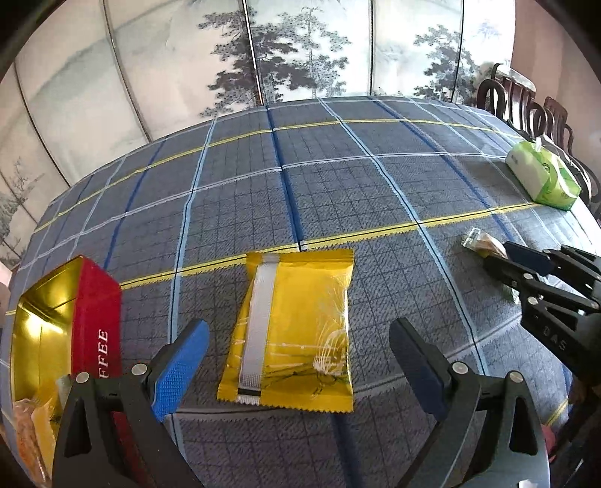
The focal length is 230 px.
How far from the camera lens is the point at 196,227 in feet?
0.648

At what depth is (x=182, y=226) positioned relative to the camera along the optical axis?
200mm

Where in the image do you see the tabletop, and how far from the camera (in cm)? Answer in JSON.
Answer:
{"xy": [338, 180], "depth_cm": 21.7}

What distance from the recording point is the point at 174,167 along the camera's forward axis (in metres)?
0.272

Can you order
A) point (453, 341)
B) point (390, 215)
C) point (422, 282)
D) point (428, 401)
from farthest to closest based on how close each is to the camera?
point (390, 215) → point (422, 282) → point (453, 341) → point (428, 401)

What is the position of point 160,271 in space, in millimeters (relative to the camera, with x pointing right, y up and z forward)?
(-119, -14, 173)

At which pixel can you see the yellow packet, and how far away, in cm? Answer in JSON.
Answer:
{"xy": [293, 330], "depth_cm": 11.9}

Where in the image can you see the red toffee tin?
[98,312]

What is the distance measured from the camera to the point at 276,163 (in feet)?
0.797

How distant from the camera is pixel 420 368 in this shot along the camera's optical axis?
0.071 m

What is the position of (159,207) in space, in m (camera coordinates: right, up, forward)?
(-0.158, 0.054, 0.223)

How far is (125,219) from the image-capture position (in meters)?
0.222

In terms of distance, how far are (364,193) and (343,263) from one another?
0.297ft

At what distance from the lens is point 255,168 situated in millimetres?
242

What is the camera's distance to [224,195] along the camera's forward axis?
21.9 cm

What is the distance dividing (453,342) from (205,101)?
949 mm

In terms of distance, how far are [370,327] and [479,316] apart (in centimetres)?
8.6

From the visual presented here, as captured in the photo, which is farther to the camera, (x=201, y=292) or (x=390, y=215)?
(x=390, y=215)

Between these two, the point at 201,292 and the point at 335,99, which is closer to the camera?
the point at 201,292
